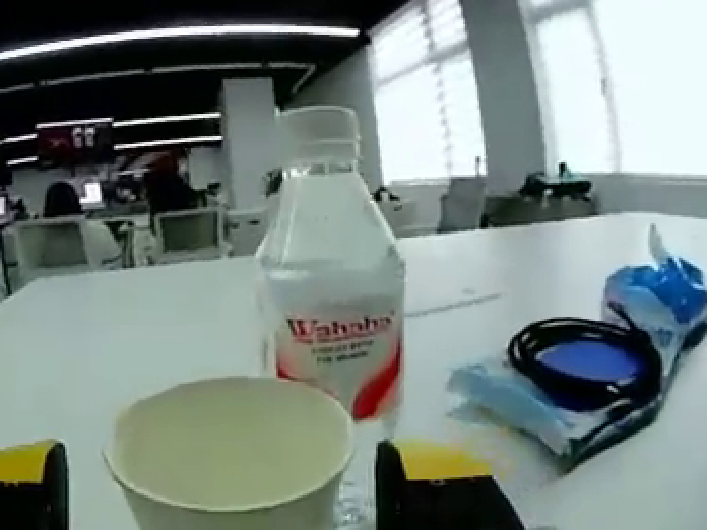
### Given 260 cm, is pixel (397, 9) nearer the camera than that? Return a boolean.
false

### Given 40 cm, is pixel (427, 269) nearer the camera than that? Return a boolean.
false

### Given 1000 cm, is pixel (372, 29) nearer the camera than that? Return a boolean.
true

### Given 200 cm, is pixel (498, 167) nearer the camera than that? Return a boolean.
false

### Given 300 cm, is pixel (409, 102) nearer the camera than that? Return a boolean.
false

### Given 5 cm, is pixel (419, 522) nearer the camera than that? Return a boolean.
false

